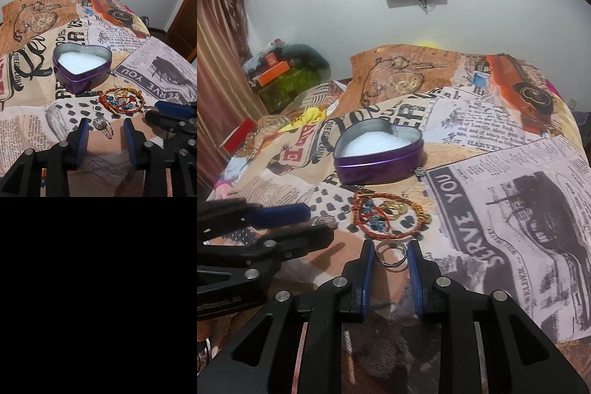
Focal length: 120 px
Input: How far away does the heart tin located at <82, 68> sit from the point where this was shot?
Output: Roughly 6.7 in.
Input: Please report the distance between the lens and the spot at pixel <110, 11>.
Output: Roughly 21.5 in.
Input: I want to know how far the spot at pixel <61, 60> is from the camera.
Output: Roughly 7.1 in.
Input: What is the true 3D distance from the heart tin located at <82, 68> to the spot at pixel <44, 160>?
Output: Roughly 5.4 in.
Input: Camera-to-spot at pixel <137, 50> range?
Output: Roughly 10.7 in.
